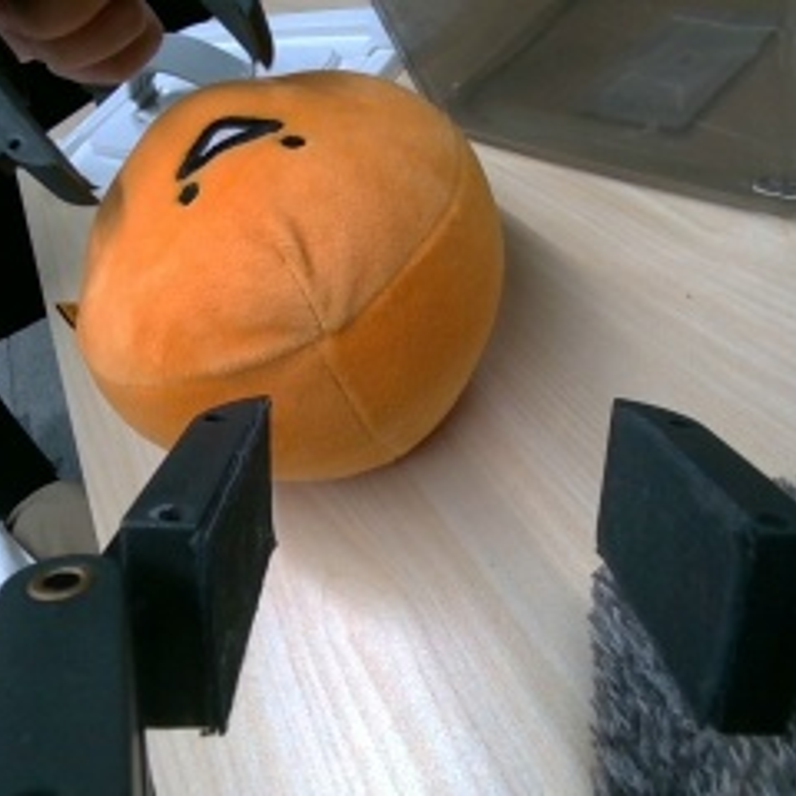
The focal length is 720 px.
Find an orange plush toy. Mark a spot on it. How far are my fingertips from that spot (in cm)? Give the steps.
Where the fingertips would meet: at (424, 440), depth ≈ 11.2 cm
Orange plush toy: at (296, 263), depth ≈ 15.4 cm
Ahead = object depth - fingertip depth = 15.4 - 11.2 = 4.2 cm
Right of the fingertips ≈ -2.4 cm
Down from the fingertips ≈ -3.5 cm
Straight-line distance = √(ahead² + right² + down²) = √(4.2² + (-2.4)² + (-3.5)²) = 6.0 cm
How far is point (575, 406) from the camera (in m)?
0.210
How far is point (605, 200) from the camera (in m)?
0.257
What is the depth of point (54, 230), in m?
0.435
